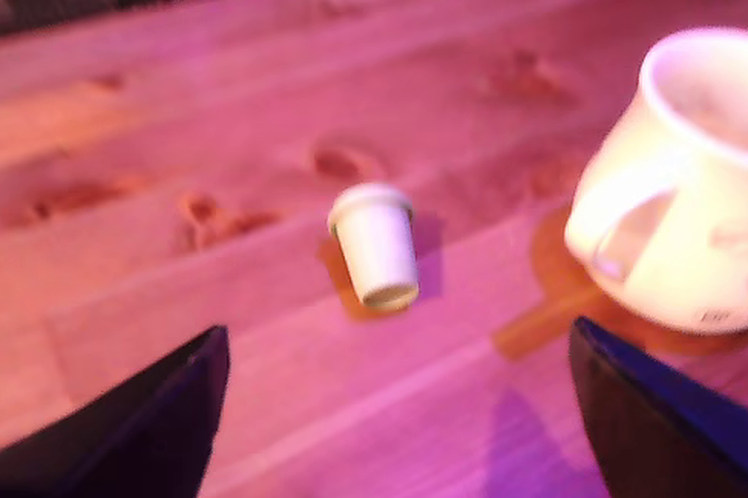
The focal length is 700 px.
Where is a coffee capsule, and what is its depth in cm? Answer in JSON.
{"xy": [376, 245], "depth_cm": 26.3}
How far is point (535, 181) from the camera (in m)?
0.331
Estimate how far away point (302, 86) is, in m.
0.372
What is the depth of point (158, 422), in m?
0.101
